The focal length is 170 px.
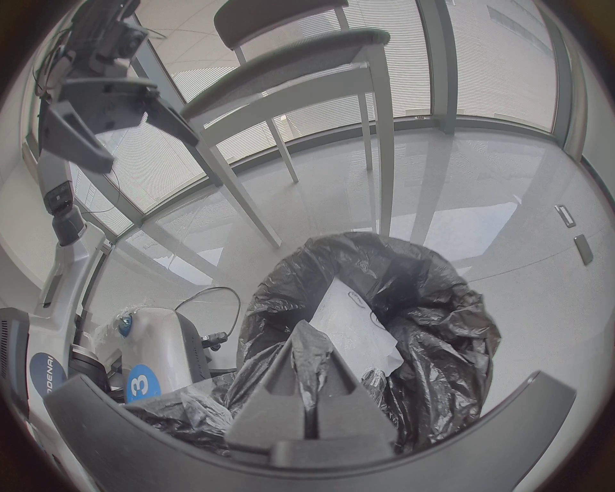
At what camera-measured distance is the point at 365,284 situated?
0.162m

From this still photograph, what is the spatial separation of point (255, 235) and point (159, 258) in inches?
29.20

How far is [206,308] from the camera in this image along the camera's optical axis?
49.1cm

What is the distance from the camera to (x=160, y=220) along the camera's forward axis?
1.166 m

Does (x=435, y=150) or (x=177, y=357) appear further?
(x=435, y=150)

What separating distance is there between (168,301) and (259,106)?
0.797 m

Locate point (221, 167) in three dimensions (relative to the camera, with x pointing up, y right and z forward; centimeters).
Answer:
(16.8, -18.3, 31.1)

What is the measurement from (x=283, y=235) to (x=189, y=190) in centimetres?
111.8

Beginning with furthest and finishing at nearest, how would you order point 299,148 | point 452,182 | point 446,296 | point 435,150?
point 299,148 → point 435,150 → point 452,182 → point 446,296

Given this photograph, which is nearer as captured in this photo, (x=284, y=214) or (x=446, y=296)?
(x=446, y=296)

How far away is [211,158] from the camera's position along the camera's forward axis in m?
0.291

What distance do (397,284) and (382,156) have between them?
22.3 centimetres

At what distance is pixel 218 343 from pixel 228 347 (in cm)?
9.6

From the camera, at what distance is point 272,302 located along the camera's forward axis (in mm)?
179

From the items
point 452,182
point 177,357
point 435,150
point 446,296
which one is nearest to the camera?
point 446,296

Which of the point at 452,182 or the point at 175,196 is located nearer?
the point at 452,182

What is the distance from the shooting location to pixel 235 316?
0.441m

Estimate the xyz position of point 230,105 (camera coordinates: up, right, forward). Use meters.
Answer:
(0.216, -0.119, 0.194)

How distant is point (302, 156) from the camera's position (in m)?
0.876

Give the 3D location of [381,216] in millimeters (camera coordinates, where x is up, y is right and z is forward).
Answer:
(72, 179, 380)

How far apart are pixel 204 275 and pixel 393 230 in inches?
27.03

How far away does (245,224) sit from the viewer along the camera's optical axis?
68.2cm

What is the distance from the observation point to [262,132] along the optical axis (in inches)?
35.36
